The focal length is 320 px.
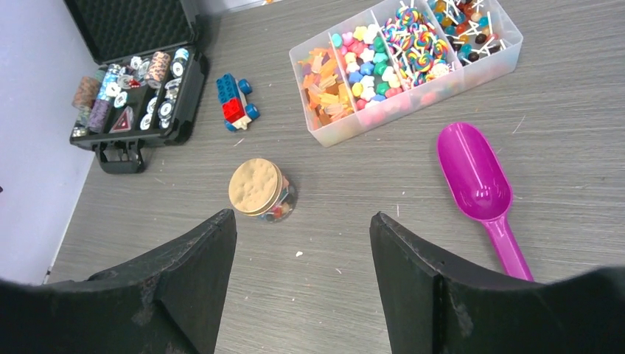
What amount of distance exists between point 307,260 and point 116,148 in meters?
0.498

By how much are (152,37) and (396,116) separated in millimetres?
568

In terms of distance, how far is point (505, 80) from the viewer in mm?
424

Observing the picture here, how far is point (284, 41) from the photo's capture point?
62.1 centimetres

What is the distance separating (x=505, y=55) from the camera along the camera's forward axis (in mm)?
388

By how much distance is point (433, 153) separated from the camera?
433 mm

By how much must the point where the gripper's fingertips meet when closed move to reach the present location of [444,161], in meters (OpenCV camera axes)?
(0.164, -0.042, 0.230)

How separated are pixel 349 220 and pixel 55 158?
0.730 meters

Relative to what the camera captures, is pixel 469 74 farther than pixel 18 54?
No

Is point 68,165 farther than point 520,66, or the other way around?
point 68,165

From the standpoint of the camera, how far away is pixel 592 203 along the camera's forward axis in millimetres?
343

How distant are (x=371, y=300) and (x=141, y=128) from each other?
1.795 ft

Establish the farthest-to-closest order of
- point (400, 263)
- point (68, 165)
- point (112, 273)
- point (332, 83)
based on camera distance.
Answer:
point (68, 165) > point (332, 83) > point (400, 263) > point (112, 273)

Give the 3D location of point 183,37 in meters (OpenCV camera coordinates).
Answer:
(-0.262, -0.301, 0.665)

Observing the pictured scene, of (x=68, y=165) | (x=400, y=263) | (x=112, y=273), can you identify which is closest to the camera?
(x=112, y=273)

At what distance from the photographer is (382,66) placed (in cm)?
48.4

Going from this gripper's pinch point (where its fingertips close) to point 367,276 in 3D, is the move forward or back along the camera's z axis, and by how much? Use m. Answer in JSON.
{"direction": "forward", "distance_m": 0.266}

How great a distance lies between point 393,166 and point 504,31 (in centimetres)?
22.5

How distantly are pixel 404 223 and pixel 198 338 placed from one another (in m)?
0.357

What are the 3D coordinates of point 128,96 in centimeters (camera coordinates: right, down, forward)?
(-39.1, -18.4, 68.6)

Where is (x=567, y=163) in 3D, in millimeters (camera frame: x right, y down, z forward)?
(299, -21, 364)

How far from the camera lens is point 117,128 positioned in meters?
0.669

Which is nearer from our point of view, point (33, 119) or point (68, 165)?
point (33, 119)

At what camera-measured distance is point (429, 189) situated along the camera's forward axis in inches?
16.54

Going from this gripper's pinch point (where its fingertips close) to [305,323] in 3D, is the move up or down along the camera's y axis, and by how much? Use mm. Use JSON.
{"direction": "down", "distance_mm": 173}

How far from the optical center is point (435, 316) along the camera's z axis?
0.246 feet

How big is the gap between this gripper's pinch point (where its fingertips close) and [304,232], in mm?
329
